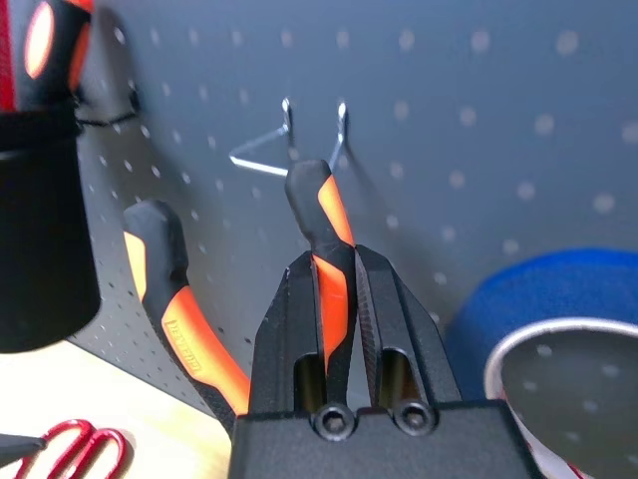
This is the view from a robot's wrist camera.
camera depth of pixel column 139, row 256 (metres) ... 0.117
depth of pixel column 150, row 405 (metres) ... 0.371
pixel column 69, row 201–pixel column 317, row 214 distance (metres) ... 0.148
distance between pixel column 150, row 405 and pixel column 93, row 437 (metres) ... 0.051
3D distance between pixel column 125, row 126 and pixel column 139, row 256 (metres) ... 0.141
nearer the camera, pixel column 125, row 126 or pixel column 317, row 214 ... pixel column 317, row 214
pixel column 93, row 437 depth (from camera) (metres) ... 0.338
